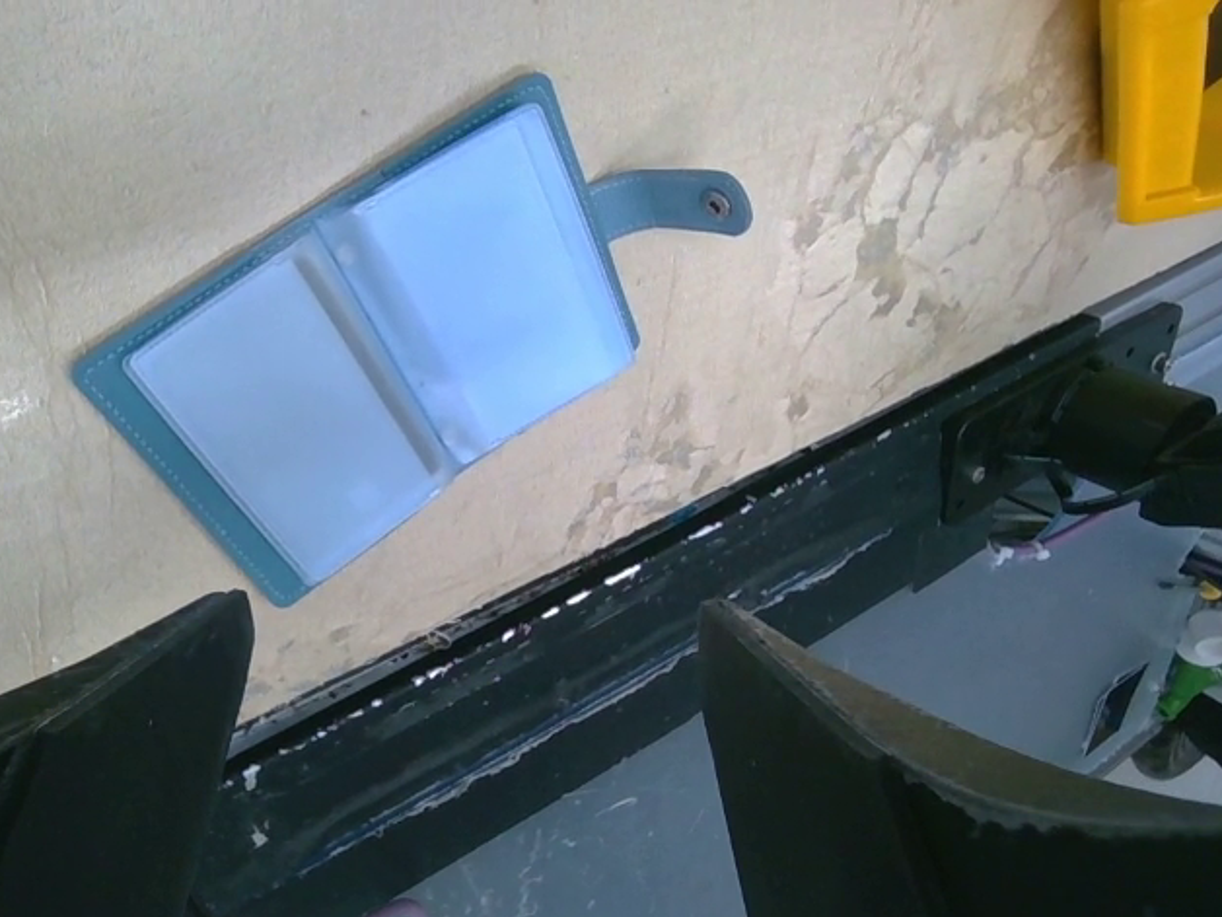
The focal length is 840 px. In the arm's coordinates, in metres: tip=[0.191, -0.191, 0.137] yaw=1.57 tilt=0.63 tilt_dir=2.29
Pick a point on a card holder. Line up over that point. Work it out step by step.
Card holder: at (419, 320)
Going straight down, the gripper lands at: (284, 401)
Offset right in the picture ≈ 0.043 m
Offset up in the picture ≈ 0.018 m
Picture right, in the arm's axes = (cos(yaw), sin(yaw)) = (cos(1.57), sin(1.57)) = (0.001, 1.000)
Picture up, in the arm's axes = (-sin(yaw), cos(yaw)) = (-1.000, 0.001)
Move = offset right · picture right + offset up · picture up = 0.043 · (0.001, 1.000) + 0.018 · (-1.000, 0.001) = (-0.018, 0.043) m
Goal = tip + move = (0.191, -0.191) + (-0.018, 0.043) = (0.173, -0.148) m
Length of the move = √((-0.018)² + 0.043²) = 0.047 m
Already lined up (within 0.02 m)? 0.047 ≥ 0.02, so no
